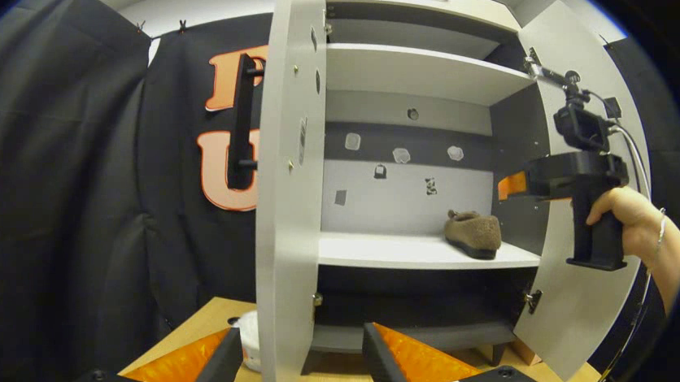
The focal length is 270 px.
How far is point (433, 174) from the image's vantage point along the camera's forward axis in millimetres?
673

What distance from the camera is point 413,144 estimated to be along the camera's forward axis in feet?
2.202

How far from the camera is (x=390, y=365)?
0.095 meters

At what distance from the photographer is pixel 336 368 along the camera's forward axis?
1.549 ft

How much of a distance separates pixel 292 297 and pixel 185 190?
83.5cm

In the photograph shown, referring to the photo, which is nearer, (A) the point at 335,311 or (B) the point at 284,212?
(B) the point at 284,212

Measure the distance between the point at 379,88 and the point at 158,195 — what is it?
944 mm

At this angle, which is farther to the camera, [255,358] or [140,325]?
[140,325]

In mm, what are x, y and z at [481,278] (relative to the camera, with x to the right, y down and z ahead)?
(443, 286, 672)

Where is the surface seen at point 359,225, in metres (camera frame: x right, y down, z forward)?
(0.053, 0.102, 0.676)

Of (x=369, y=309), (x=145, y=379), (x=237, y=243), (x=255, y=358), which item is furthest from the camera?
(x=237, y=243)

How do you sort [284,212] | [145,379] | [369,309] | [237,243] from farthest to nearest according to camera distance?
[237,243] → [369,309] → [284,212] → [145,379]

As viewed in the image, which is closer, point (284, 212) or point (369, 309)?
point (284, 212)

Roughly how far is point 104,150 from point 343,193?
38.04 inches

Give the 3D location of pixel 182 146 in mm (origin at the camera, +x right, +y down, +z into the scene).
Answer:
(-622, -218, 895)

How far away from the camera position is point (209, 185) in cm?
85.8

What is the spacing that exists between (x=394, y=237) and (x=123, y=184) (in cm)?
103.4

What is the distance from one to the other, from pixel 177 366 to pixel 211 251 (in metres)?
0.902

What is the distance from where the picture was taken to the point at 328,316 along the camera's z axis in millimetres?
524

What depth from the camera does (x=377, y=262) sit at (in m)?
0.423

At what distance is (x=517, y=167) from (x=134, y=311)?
140.5 cm

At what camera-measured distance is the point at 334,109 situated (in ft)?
2.190

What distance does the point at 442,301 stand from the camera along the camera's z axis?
0.605 metres
